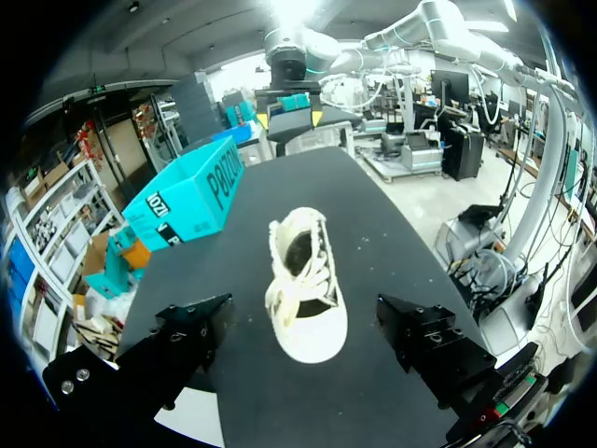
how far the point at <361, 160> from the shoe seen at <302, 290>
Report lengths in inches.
Close to 94.6 inches.

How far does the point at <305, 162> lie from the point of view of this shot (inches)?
The point at <305, 162> sits about 26.7 inches away.

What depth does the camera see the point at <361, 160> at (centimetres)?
230.1 centimetres from the camera.

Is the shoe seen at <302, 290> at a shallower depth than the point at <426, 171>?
Yes

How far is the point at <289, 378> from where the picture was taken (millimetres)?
197 millimetres from the camera.

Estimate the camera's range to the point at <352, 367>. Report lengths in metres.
The depth is 0.194 metres.

